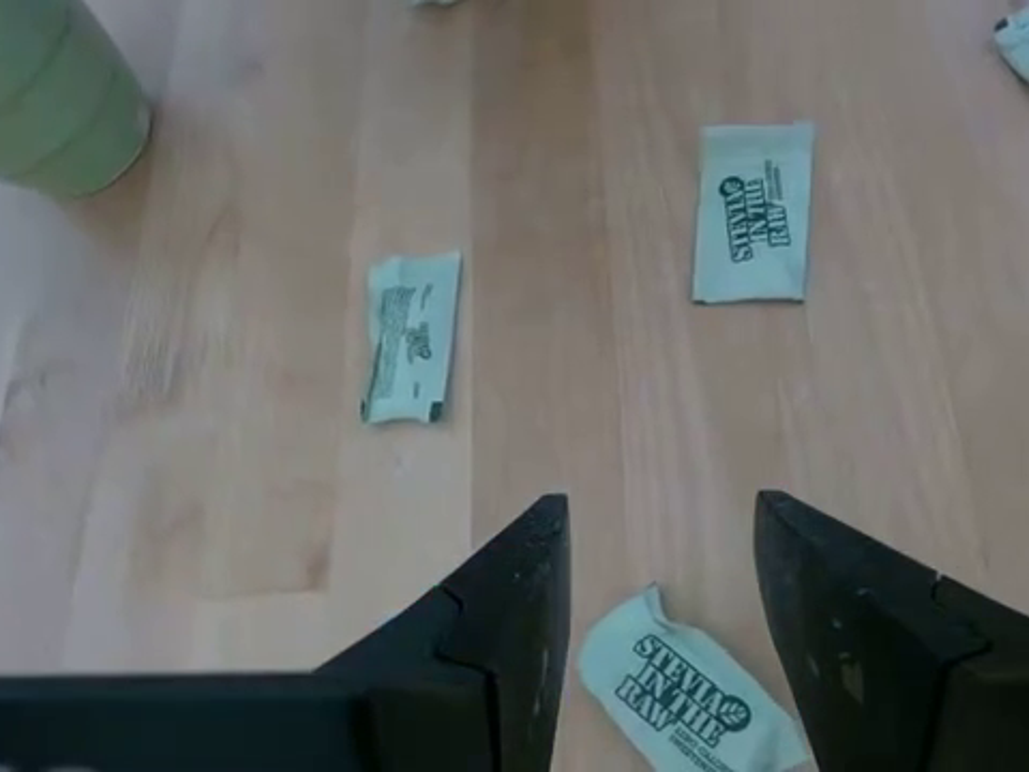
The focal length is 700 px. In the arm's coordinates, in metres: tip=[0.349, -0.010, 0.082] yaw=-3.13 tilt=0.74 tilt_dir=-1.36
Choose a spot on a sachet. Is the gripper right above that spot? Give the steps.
Sachet: at (676, 691)
Going straight down, the gripper lands at: (686, 576)
Gap right in the image ~ -0.003 m
Gap up in the image ~ -0.029 m
Image right, in the arm's axes = (cos(yaw), sin(yaw)) = (cos(-3.13), sin(-3.13)) = (-1.000, -0.012)
Image up, in the arm's axes = (-sin(yaw), cos(yaw)) = (0.012, -1.000)
Move = gap right * image right + gap up * image up = -0.003 * (-1.000, -0.012) + (-0.029) * (0.012, -1.000) = (0.003, 0.029) m
New position = tip + move = (0.349, -0.010) + (0.003, 0.029) = (0.352, 0.019) m
Length of the move = sqrt(0.003**2 + 0.029**2) = 0.029 m
Lined up (within 0.02 m)? 0.029 >= 0.02, so no
